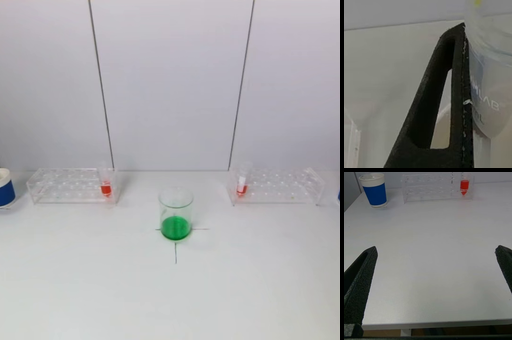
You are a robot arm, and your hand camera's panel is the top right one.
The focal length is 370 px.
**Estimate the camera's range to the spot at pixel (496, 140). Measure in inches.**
4.6 in.

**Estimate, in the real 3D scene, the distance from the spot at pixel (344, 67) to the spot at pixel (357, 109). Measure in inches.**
1.7 in.

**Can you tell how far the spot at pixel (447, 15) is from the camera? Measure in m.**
0.323 m.

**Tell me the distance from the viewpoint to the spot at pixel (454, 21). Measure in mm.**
326 mm.

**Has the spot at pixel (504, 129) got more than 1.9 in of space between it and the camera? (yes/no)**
Yes.

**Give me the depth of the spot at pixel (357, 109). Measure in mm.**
288 mm.

